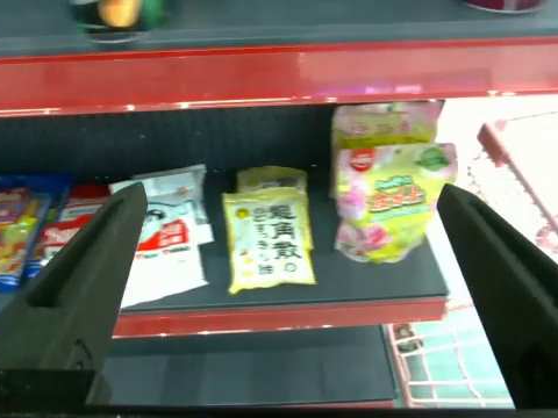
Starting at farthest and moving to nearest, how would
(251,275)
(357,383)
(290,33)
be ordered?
(357,383) > (251,275) > (290,33)

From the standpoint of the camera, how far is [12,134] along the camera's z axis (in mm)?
654

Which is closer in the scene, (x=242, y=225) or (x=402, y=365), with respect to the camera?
(x=242, y=225)

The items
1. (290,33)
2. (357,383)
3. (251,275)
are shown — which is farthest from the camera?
(357,383)

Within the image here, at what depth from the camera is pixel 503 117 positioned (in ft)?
1.864

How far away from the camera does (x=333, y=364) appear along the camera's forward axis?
913mm

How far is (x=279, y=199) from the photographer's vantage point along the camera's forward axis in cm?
68.5

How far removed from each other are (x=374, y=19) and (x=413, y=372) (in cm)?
96.8

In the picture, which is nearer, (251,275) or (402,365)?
(251,275)

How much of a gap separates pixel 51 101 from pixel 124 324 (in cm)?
40.9

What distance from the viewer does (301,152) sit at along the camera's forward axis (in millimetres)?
735

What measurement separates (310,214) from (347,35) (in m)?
0.458

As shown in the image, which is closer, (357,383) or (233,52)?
(233,52)

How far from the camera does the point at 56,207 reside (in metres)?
0.687

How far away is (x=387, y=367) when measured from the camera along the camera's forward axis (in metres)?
0.909

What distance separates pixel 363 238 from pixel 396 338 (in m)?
0.480

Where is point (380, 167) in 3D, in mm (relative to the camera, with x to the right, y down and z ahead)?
(142, -57, 541)

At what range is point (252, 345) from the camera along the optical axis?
0.936 metres

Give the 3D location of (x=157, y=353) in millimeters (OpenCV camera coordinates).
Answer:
(-296, 354, 919)

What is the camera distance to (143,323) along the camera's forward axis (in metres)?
0.576

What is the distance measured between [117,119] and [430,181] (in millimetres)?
517

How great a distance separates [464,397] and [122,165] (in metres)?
0.988

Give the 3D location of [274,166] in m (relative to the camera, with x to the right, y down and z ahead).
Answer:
(-0.008, -0.083, 0.755)
